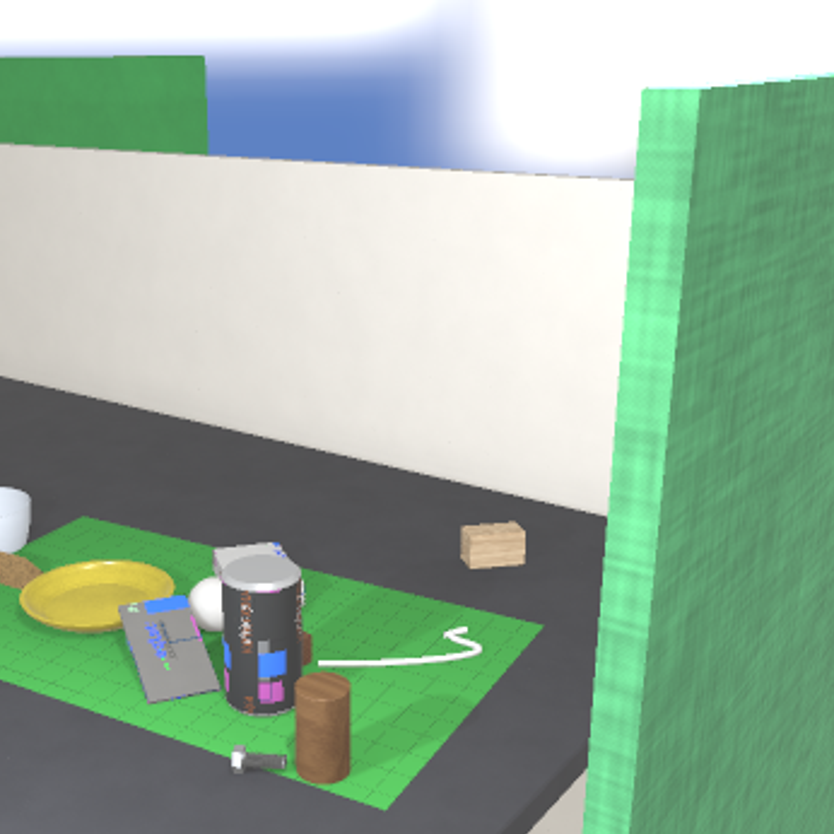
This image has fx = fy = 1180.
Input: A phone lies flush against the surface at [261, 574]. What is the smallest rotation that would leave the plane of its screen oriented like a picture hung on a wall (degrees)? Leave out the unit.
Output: 88
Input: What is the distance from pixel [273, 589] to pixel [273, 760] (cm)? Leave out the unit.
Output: 13
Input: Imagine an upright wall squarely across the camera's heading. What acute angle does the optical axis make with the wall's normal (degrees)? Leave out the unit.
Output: 17
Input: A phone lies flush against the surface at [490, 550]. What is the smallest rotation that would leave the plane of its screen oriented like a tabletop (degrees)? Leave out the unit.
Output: 90
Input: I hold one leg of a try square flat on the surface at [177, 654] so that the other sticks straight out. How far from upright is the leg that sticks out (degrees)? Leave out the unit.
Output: 19
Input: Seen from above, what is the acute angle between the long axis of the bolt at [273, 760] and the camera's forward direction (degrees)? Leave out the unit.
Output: 88
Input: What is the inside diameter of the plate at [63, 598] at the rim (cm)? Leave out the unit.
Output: 14
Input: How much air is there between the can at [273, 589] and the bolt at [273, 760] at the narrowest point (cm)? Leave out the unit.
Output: 6
